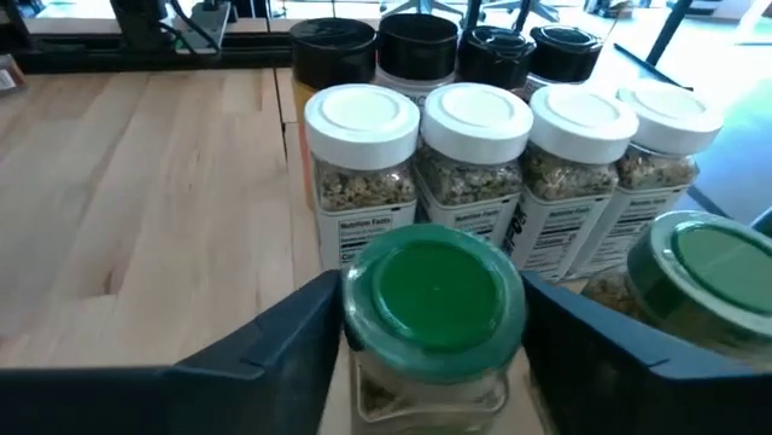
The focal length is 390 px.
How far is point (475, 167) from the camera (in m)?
0.159
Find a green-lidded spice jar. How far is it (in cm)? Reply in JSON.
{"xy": [432, 284], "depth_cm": 9.1}
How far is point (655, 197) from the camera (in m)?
0.189
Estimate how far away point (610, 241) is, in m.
0.208
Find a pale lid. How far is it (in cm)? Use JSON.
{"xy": [363, 119], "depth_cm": 14.7}
